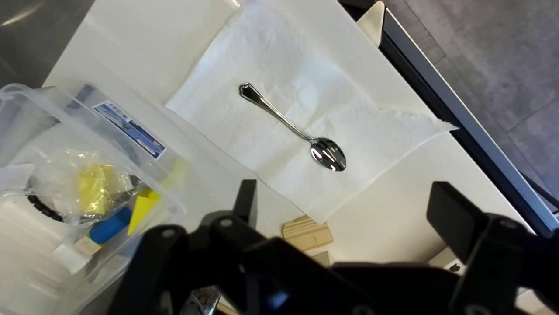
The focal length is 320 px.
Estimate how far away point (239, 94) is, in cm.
39.3
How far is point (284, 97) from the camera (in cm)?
39.4
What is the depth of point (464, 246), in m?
0.130
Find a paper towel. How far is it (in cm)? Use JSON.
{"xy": [262, 136], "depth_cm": 41.9}
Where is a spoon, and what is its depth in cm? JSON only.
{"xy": [293, 127], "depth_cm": 41.2}
